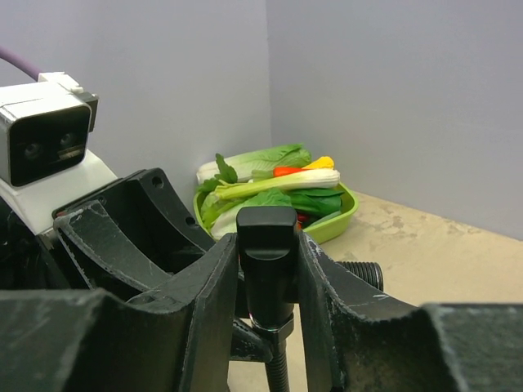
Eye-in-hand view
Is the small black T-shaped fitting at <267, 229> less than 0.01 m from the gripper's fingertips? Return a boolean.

false

